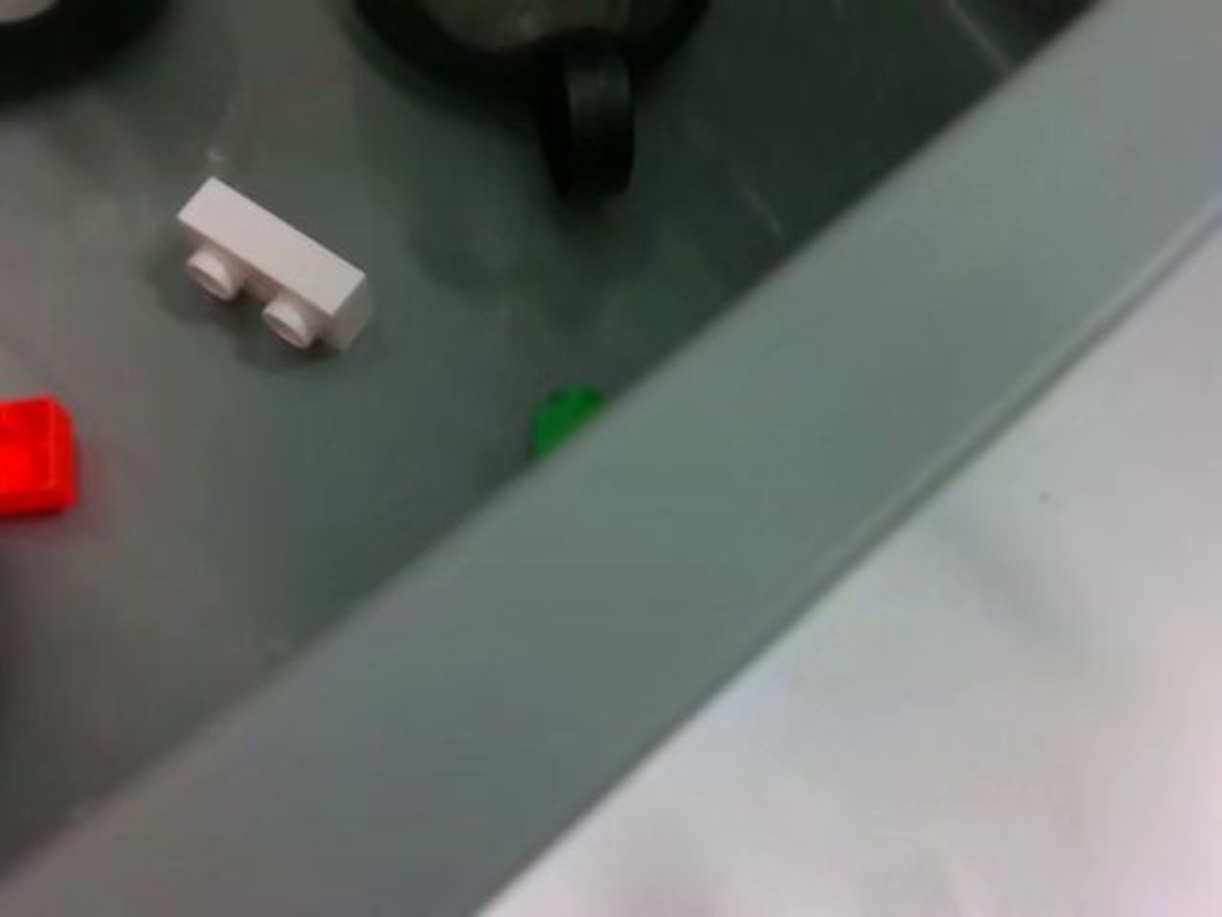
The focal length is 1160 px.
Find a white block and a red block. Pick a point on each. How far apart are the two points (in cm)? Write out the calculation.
White block: at (273, 264), depth ≈ 20.1 cm
Red block: at (35, 461), depth ≈ 19.0 cm
Difference in the image plane ≈ 4.9 cm
Depth difference = 20.1 - 19.0 = 1.1 cm
Distance = sqrt(difference in the image plane^2 + depth difference^2) = sqrt(4.9^2 + 1.1^2) = 5.0 cm
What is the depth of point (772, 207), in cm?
23.2
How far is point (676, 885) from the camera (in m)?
0.192
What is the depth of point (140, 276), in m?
0.213
